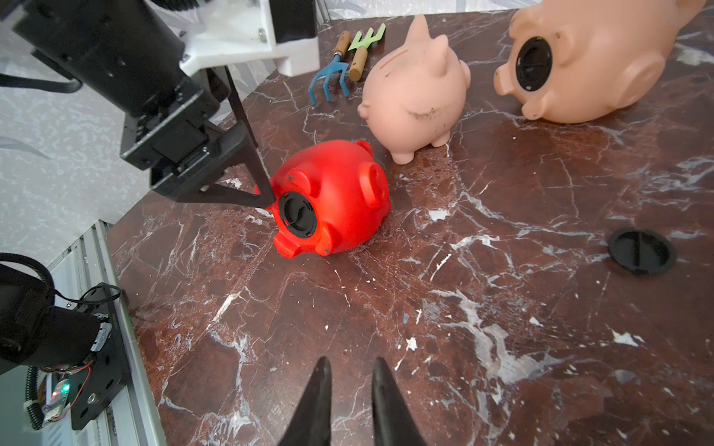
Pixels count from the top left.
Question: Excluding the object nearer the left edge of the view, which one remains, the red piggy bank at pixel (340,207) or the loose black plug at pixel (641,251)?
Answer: The loose black plug.

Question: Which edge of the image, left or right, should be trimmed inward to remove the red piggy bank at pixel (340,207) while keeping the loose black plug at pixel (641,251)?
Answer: Left.

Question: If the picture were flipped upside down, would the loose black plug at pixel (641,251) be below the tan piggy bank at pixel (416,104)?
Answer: No.

